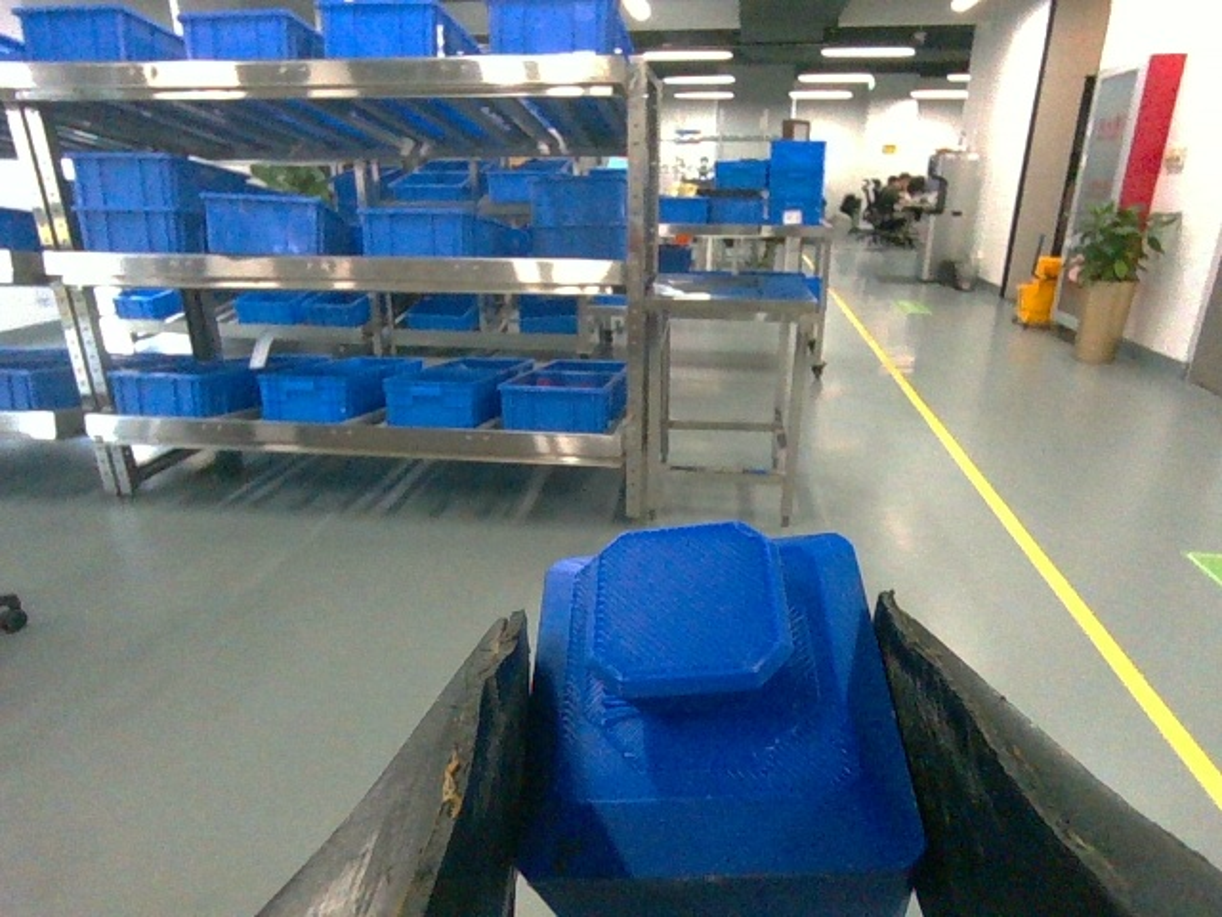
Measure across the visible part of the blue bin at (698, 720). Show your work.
Physical size ~ 4.0 cm
Edges: (531, 720), (894, 720)
Size in pixels = 894 - 531 = 363 px
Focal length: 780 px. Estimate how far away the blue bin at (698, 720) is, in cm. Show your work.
Depth = focal length * physical size / size in pixels = 780 * 4.0 / 363 = 8.6 cm
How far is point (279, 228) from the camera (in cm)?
221.3
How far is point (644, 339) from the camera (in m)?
2.322
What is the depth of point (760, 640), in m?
0.079
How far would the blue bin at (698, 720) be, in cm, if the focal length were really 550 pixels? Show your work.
Depth = focal length * physical size / size in pixels = 550 * 4.0 / 363 = 6.1 cm
